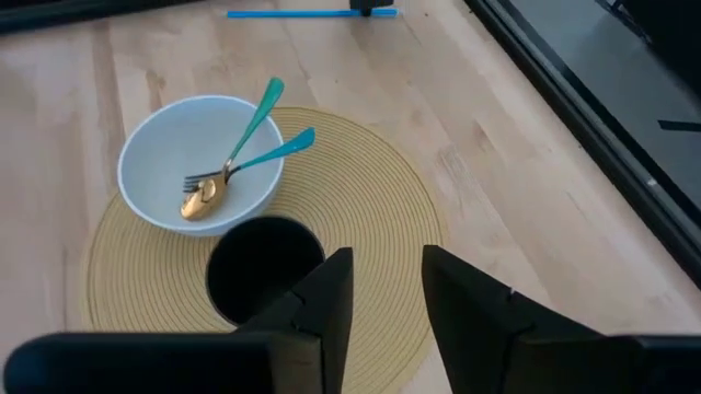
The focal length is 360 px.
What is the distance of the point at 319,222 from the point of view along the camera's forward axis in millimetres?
382

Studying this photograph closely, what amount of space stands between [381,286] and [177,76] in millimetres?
380

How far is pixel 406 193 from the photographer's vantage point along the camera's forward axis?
403 mm

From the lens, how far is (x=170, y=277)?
1.131 feet

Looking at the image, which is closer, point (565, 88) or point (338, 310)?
point (338, 310)

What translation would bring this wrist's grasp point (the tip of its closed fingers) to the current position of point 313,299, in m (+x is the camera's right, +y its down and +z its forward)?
(-0.018, 0.001, -0.040)

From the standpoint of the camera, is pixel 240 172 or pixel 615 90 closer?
pixel 240 172

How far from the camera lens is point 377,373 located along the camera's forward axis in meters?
0.315

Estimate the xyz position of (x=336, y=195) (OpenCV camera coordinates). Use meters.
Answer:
(-0.018, -0.003, 0.398)

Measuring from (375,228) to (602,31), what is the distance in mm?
2227

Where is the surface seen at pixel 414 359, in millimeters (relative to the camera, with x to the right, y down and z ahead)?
(57, 148, 322)

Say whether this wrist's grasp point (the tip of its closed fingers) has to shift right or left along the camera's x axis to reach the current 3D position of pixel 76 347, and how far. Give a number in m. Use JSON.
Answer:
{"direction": "left", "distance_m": 0.038}

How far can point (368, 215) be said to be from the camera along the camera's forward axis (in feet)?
1.274

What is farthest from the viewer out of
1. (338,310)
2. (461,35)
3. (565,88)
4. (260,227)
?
(461,35)

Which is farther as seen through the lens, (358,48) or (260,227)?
(358,48)

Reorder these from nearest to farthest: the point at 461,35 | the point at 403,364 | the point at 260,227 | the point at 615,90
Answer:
the point at 260,227
the point at 403,364
the point at 461,35
the point at 615,90

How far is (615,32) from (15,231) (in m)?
2.530

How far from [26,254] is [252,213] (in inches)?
9.57

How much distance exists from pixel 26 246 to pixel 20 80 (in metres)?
0.241

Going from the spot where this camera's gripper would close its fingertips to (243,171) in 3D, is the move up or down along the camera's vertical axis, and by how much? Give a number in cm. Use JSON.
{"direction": "up", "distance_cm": 4.8}

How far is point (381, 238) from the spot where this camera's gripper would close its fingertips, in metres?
0.269

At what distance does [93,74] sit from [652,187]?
71.0cm

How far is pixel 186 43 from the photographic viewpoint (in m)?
0.495

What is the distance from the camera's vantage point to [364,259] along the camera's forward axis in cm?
36.4

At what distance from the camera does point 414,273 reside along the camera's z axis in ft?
1.182

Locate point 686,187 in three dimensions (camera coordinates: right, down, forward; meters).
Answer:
(1.397, -0.043, 1.460)

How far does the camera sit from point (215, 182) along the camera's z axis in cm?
36.1
